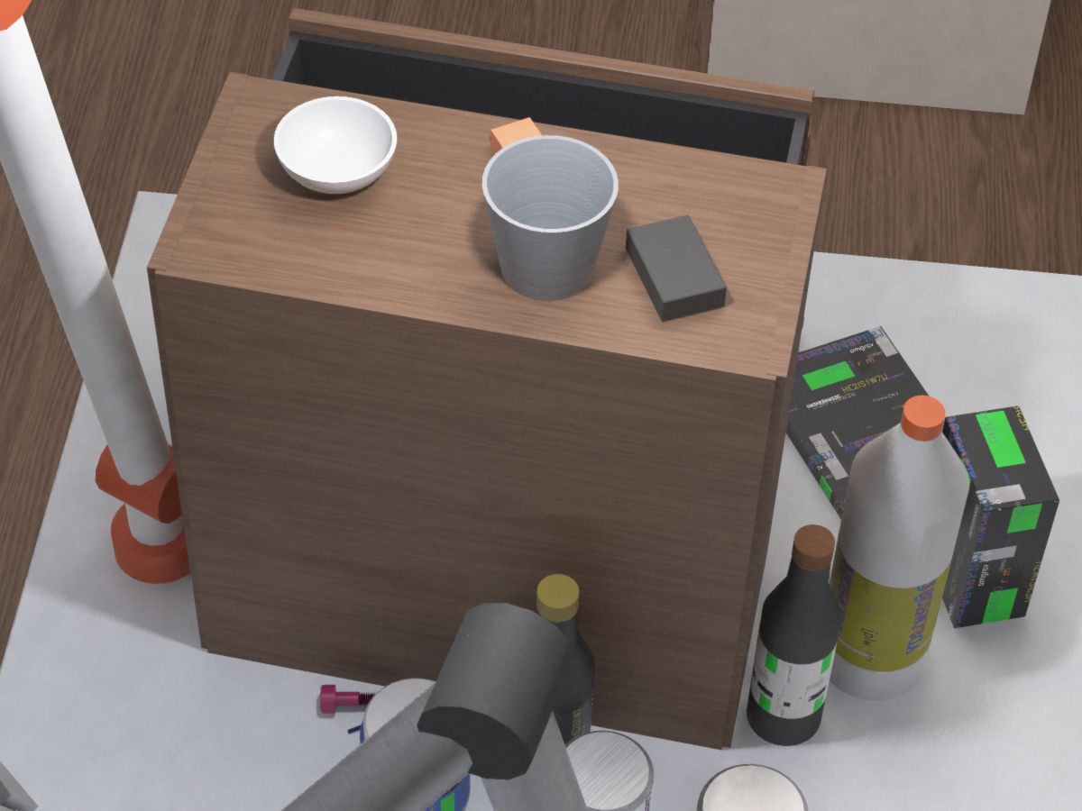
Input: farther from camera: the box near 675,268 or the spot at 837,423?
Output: Seen from the camera, of the box near 675,268 and the spot at 837,423 the further one is the spot at 837,423.
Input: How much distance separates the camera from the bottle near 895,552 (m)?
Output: The depth of the bottle near 895,552 is 1.86 m.
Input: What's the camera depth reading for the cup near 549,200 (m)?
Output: The camera sees the cup near 549,200 at a depth of 1.69 m.
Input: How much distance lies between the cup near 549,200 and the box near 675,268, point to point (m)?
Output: The distance separating the cup near 549,200 and the box near 675,268 is roughly 0.10 m.
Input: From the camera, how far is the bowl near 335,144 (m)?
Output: By my estimate, the bowl near 335,144 is 1.76 m from the camera.
